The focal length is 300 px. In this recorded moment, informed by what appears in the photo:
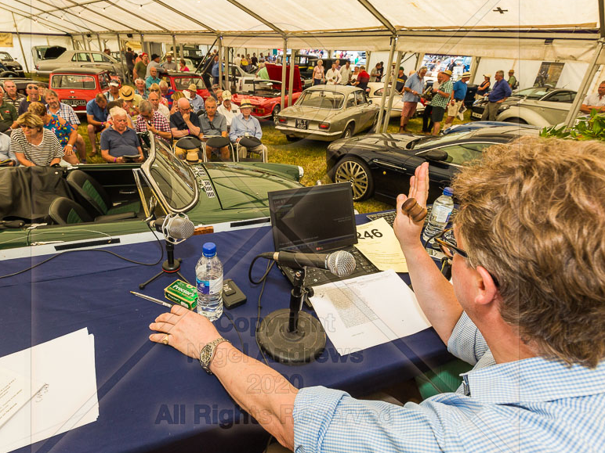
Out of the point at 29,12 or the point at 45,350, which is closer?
the point at 45,350

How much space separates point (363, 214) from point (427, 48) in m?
4.72

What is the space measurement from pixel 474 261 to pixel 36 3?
189 inches

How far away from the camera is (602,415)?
652 millimetres

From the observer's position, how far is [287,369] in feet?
3.78

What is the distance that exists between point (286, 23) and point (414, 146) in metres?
4.55

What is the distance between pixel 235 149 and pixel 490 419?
529 cm

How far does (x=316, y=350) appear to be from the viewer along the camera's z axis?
1.21 m

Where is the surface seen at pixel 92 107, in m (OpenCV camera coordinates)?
(-4.26, -2.42, 5.70)

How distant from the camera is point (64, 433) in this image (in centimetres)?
86

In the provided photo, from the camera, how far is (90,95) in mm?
7318

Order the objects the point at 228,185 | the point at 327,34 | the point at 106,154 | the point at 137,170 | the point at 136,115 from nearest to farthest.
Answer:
the point at 137,170 → the point at 228,185 → the point at 106,154 → the point at 136,115 → the point at 327,34

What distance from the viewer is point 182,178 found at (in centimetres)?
238

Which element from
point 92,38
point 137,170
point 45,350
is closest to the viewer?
point 45,350

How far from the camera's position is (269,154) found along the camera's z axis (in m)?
6.46

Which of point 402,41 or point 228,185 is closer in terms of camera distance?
point 228,185

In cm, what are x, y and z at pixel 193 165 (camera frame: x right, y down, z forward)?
(-119, -66, 314)

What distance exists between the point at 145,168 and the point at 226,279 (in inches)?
40.0

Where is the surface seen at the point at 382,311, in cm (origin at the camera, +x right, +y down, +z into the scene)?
(37, 40, 148)

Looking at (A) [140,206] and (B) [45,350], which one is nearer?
(B) [45,350]

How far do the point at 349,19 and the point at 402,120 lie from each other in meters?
3.25

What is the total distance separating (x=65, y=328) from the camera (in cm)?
117

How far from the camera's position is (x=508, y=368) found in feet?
2.55
